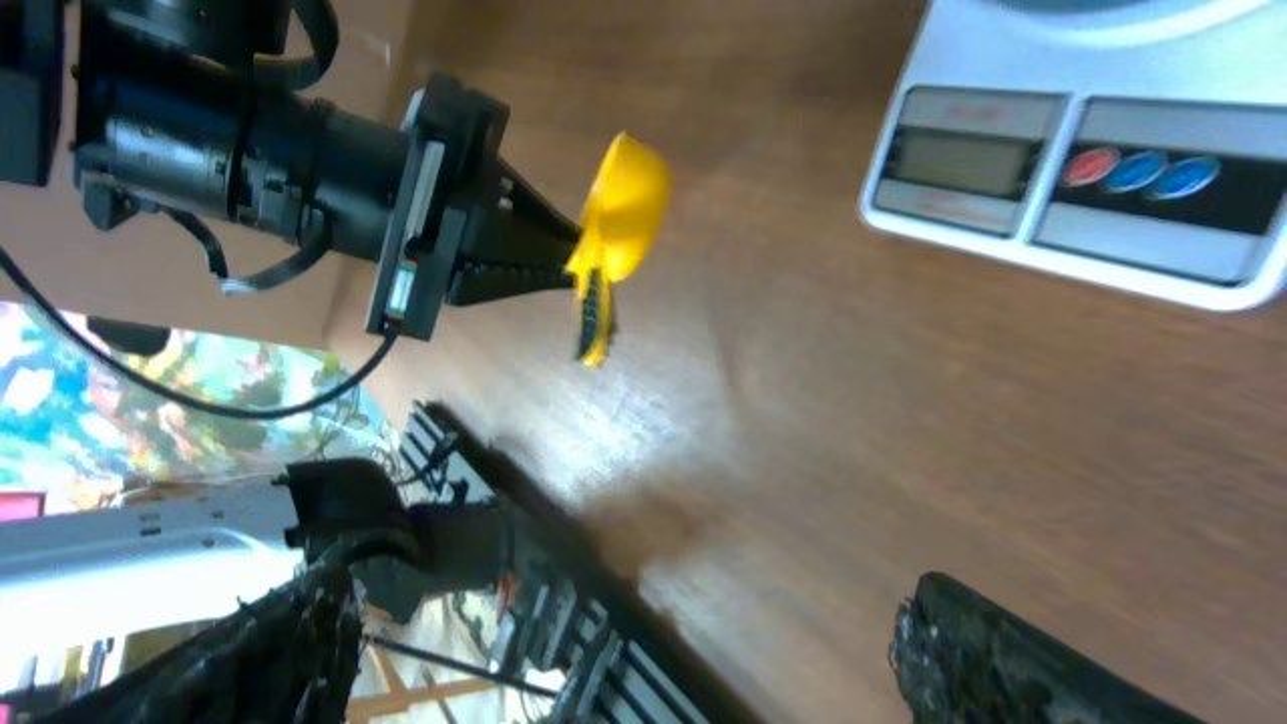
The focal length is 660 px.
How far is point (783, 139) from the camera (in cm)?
36.8
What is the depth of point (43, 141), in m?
0.199
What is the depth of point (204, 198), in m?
0.239
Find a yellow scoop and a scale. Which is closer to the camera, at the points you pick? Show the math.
Yellow scoop: at (628, 200), depth ≈ 27.8 cm
Scale: at (1078, 157), depth ≈ 24.2 cm
Depths: 24.2 < 27.8
Closer to the camera: scale
